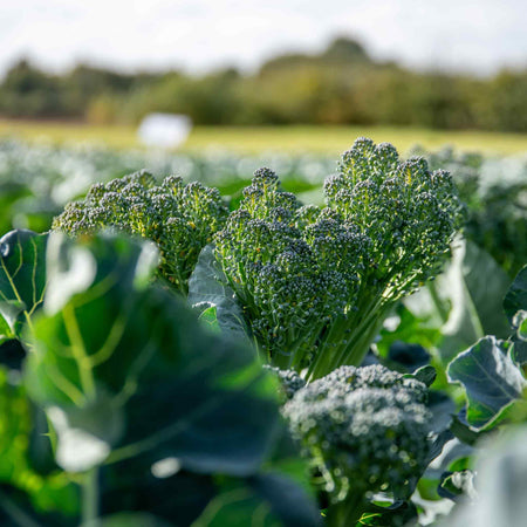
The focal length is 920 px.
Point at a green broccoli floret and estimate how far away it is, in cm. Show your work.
Location: (335, 255)
Opposite edges: (248, 321), (447, 173)
Apparent size = √((447 - 248)² + (321 - 173)²) = 248 px
True size ≈ 19.1 cm
Depth = focal length · true size / apparent size = 920 · 19.1 / 248 = 70.9 cm
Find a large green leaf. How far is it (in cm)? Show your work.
Location: (144, 376)
Opposite edges: (41, 315), (266, 451)
Apparent size = √((266 - 41)² + (451 - 315)²) = 263 px
True size ≈ 14.3 cm
Depth = focal length · true size / apparent size = 920 · 14.3 / 263 = 50.0 cm
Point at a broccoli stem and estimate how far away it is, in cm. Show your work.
Location: (349, 337)
Opposite edges: (309, 380), (385, 300)
Apparent size = √((385 - 309)² + (380 - 300)²) = 110 px
True size ≈ 8.8 cm
Depth = focal length · true size / apparent size = 920 · 8.8 / 110 = 73.6 cm
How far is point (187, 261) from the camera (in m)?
0.751
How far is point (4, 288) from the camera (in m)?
0.650
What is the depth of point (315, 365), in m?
0.736
